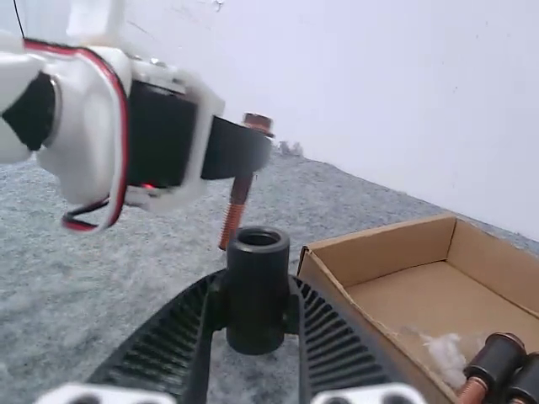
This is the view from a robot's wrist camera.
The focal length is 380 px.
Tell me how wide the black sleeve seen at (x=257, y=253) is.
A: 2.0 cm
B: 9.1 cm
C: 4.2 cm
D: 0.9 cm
A: 2.0 cm
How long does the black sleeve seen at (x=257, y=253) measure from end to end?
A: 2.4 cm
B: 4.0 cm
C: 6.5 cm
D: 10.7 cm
B: 4.0 cm
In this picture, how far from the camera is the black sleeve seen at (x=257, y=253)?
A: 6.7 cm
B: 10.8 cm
B: 10.8 cm
